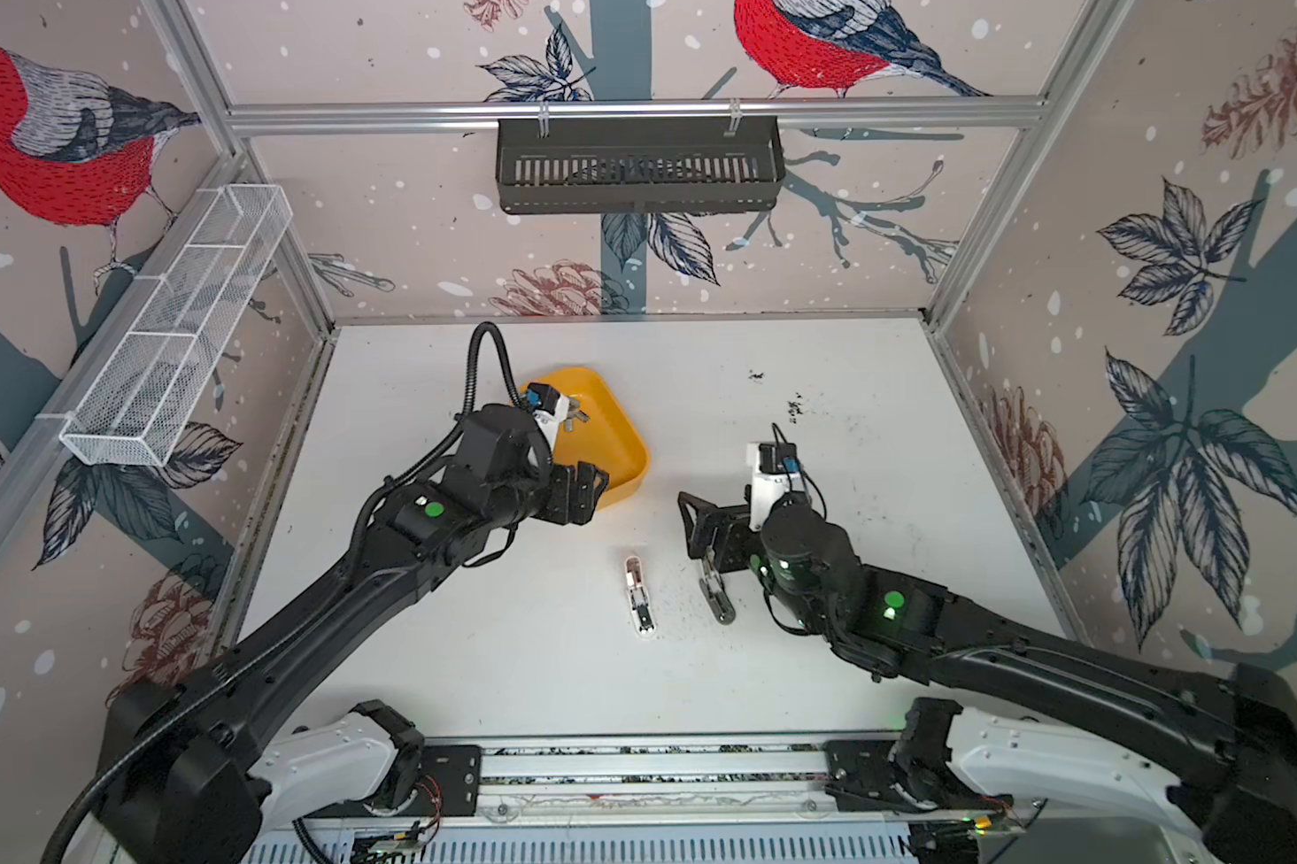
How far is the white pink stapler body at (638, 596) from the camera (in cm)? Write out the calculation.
True size: about 10.3 cm
Endpoints: (627, 558), (650, 634)
Size in pixels = sqrt((650 - 627)^2 + (634 - 558)^2) = 79 px
Focal length: about 640 px
Depth = focal length * true size / size in pixels = 640 * 10.3 / 79 = 83.4 cm
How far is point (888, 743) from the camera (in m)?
0.77
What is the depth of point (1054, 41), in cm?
88.1
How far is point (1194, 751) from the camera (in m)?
0.42
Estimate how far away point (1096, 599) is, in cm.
88.1
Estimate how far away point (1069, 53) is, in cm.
87.6
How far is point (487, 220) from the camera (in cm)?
111.9
